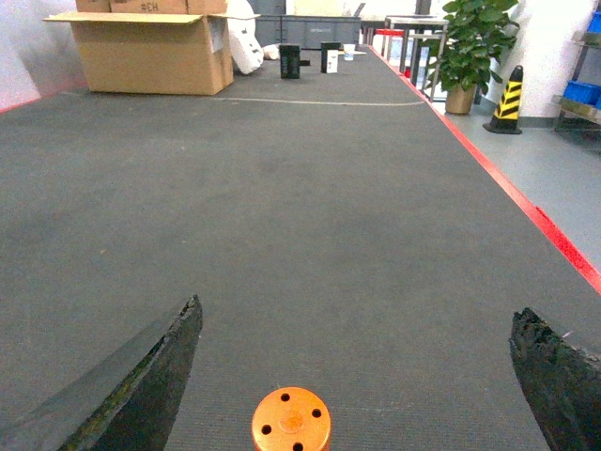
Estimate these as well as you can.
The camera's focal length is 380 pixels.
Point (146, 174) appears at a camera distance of 29 in.
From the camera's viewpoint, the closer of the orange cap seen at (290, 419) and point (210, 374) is the orange cap seen at (290, 419).
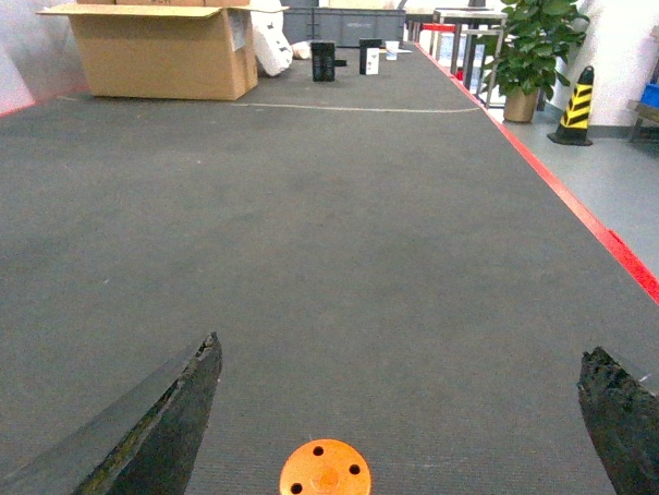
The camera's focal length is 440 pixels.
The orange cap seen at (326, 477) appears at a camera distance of 9 in.
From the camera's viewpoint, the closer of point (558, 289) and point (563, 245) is point (558, 289).
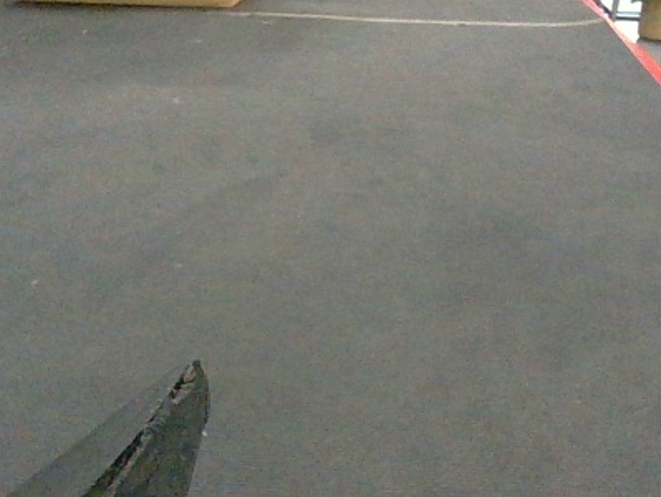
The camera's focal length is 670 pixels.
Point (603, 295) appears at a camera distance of 19 in.
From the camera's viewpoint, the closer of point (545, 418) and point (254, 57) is point (545, 418).
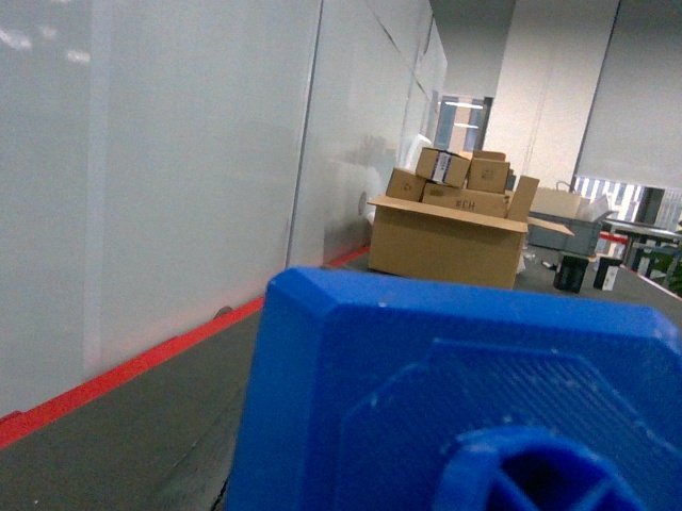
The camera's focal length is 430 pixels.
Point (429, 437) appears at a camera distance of 3 in.
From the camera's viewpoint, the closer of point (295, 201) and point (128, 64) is point (128, 64).
